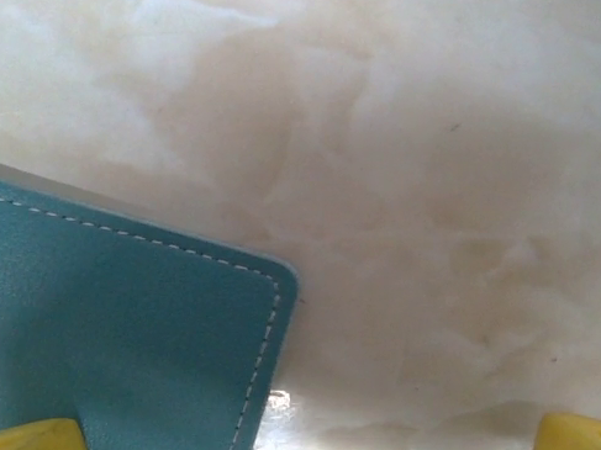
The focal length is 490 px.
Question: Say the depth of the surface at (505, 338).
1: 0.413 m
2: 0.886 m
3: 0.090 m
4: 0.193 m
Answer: 3: 0.090 m

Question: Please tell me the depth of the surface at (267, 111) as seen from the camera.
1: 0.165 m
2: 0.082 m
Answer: 2: 0.082 m

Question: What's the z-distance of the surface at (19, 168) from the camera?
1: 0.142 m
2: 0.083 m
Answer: 2: 0.083 m

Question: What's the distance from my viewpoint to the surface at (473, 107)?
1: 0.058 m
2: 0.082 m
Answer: 2: 0.082 m

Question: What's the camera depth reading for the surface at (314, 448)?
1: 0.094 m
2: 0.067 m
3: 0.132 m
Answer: 1: 0.094 m

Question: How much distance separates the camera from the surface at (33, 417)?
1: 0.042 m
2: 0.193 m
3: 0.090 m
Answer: 3: 0.090 m

